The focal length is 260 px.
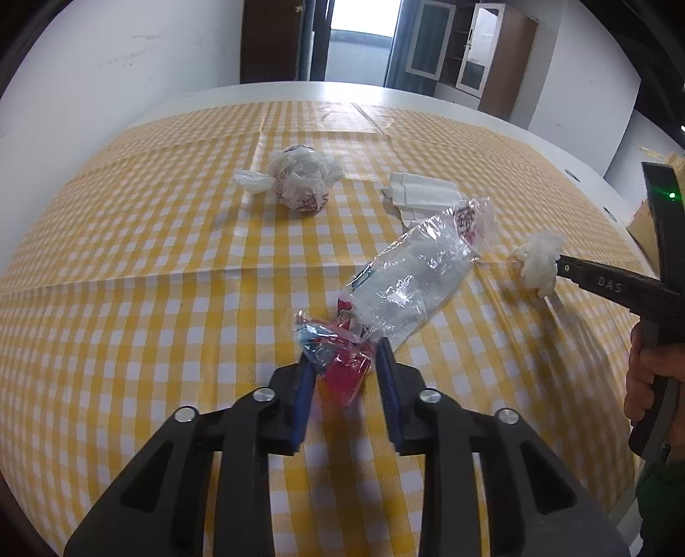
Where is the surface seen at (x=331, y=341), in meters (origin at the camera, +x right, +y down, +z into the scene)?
(-0.006, 0.024, 0.110)

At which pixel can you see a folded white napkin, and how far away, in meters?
(424, 193), 0.231 meters

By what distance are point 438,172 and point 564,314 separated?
0.23 m

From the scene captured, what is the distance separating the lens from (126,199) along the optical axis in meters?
0.21

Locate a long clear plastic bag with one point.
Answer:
(411, 279)

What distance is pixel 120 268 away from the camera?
0.15 metres

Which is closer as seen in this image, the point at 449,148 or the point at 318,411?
the point at 318,411

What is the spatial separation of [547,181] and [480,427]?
58.7 centimetres

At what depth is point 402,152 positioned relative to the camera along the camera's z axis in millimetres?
329

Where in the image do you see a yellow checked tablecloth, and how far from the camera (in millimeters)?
(129, 257), 161 millimeters

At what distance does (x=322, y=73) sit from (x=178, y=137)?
3034 millimetres

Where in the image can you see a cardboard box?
[642, 219]

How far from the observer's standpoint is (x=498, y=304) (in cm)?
17.4

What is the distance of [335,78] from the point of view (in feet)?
8.38

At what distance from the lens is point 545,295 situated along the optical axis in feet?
0.59

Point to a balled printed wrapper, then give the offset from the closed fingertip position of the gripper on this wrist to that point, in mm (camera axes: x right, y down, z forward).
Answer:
(300, 180), offset (-35, -114, 58)

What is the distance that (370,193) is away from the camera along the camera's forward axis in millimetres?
244

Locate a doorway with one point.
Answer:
[360, 56]

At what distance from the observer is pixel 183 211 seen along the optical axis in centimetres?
20.0

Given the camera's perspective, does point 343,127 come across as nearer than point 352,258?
No

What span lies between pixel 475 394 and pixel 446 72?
3.17 m

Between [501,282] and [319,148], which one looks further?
[319,148]

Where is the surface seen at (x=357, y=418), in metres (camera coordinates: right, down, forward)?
(0.006, 0.067, 0.118)
